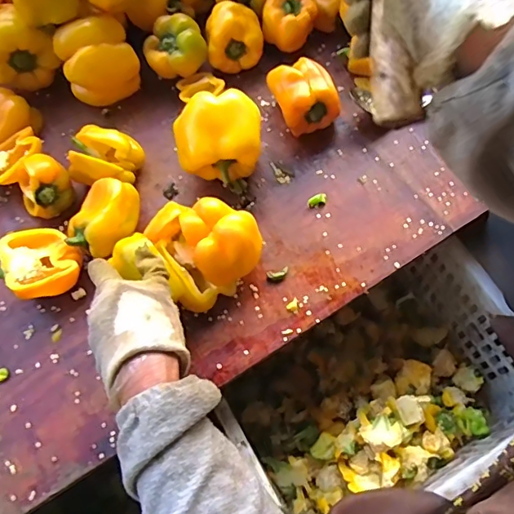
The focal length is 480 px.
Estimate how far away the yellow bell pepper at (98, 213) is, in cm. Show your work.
Endpoints: (132, 184), (89, 252)
Physical span ≈ 9.1 cm
Apparent span = √((132 − 89)² + (252 − 184)²) = 80 px
Depth = focal length × physical span / apparent span = 480 × 9.1 / 80 = 54.6 cm
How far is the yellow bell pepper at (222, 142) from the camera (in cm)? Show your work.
Endpoints: (226, 89), (226, 186)
Physical span ≈ 11.1 cm
Apparent span = 186 − 89 = 97 px
Depth = focal length × physical span / apparent span = 480 × 11.1 / 97 = 54.9 cm
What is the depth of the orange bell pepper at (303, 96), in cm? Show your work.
Endpoints: (282, 64), (314, 131)
Physical span ≈ 9.1 cm
Apparent span = √((314 − 282)² + (131 − 64)²) = 74 px
Depth = focal length × physical span / apparent span = 480 × 9.1 / 74 = 59.0 cm
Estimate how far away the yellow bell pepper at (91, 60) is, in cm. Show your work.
Endpoints: (78, 19), (116, 102)
Physical span ≈ 11.7 cm
Apparent span = √((116 − 78)² + (102 − 19)²) = 91 px
Depth = focal length × physical span / apparent span = 480 × 11.7 / 91 = 61.7 cm
